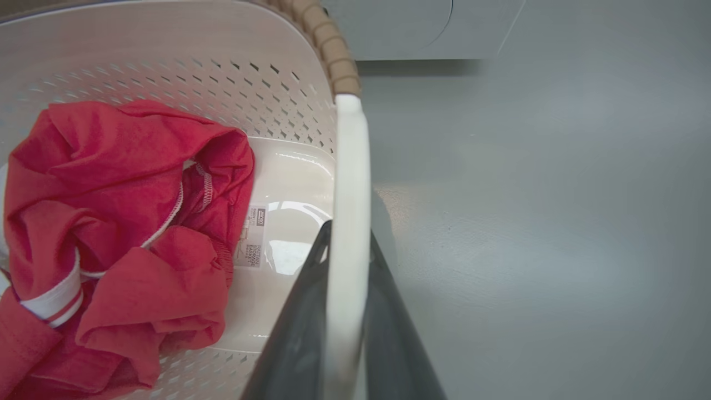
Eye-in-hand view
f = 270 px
**Find the depth of the spot at pixel (559, 99).
(1) 40.4 cm (2) 22.3 cm (3) 73.2 cm**
(2)

**The spot at pixel (560, 298) — depth?
(1) 44.3 cm (2) 20.4 cm**
(2)

**distance camera the spot at pixel (477, 136)
(1) 22.7 cm (2) 74.3 cm (3) 41.1 cm**
(1)

